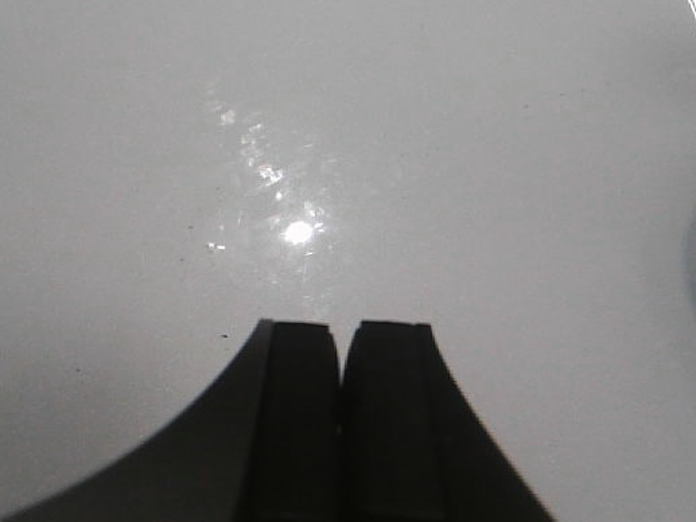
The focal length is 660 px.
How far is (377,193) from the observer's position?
383mm

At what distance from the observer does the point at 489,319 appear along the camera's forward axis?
0.345m

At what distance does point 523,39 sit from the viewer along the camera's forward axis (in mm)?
440

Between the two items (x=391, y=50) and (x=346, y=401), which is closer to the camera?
(x=346, y=401)

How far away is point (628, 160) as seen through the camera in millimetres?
392

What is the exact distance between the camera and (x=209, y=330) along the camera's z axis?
344mm

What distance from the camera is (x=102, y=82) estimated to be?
42.5cm

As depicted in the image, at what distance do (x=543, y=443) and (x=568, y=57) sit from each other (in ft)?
0.834

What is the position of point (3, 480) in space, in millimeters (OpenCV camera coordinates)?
(-158, 100, 311)

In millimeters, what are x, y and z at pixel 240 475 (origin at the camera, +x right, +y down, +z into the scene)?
(-12, 23, 74)

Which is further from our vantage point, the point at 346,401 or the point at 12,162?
the point at 12,162

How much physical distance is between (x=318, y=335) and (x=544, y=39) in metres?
0.392

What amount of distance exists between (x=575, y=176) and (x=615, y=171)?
2.4cm

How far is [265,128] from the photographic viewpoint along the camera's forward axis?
406 mm

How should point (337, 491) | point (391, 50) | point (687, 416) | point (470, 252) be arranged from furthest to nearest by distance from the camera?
point (391, 50) → point (470, 252) → point (687, 416) → point (337, 491)

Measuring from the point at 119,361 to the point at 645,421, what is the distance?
25.8cm

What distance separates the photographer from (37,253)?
1.202ft

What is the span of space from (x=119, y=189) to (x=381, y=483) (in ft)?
1.134

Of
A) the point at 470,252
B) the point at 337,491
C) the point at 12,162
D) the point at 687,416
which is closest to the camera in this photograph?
the point at 337,491

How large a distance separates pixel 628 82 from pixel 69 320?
363mm

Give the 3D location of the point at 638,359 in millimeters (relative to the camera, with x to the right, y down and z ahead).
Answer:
(145, 49, 335)

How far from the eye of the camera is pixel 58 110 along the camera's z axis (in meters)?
0.415

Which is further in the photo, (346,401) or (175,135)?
(175,135)
